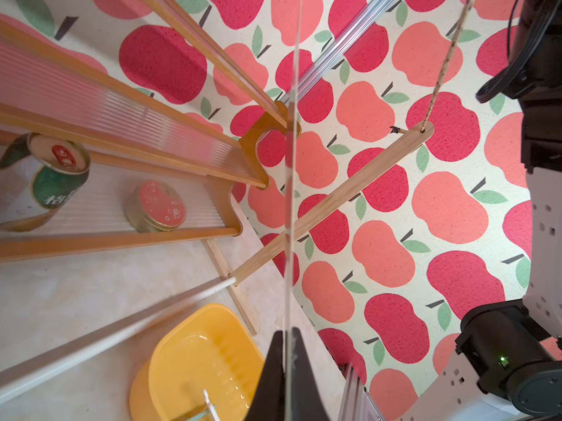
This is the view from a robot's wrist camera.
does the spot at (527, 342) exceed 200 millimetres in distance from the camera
yep
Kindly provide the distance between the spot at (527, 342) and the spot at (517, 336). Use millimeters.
8 millimetres
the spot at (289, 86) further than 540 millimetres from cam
yep
